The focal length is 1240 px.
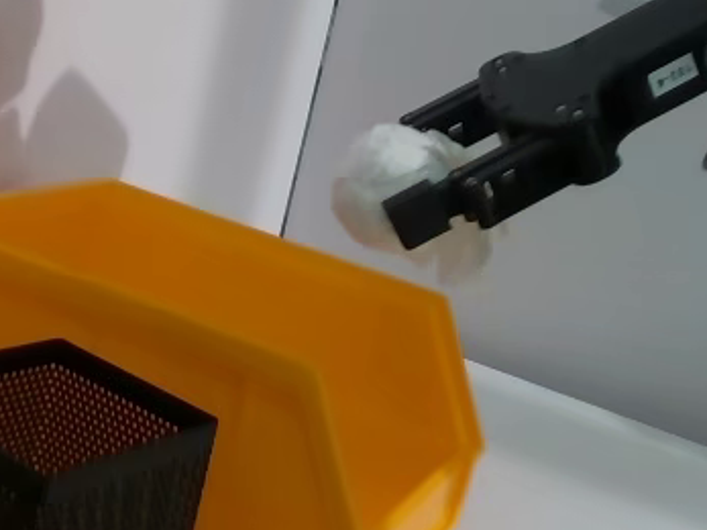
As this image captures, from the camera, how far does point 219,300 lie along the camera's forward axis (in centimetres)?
57.8

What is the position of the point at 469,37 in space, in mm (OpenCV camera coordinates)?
(80, -157, 847)

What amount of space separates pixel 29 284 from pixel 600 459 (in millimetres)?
404

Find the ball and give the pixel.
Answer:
(382, 178)

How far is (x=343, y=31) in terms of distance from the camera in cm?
87.7

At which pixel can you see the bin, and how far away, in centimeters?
(286,412), 43.1 centimeters

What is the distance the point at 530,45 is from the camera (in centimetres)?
83.3

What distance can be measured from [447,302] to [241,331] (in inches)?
3.89

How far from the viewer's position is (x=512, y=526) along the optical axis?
2.058 ft

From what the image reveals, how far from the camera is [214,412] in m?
0.446

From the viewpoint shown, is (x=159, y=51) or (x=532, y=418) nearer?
(x=159, y=51)

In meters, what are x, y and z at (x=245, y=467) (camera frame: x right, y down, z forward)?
(-0.038, 0.071, 0.443)

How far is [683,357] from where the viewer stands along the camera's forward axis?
2.734ft

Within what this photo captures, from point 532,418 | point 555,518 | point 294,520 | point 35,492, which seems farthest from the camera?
point 532,418

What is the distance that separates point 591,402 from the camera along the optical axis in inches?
33.89

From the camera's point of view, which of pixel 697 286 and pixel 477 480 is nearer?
pixel 477 480

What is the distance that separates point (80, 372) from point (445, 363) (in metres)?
0.180

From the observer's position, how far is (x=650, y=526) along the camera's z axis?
0.665m

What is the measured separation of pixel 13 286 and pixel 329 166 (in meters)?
0.457
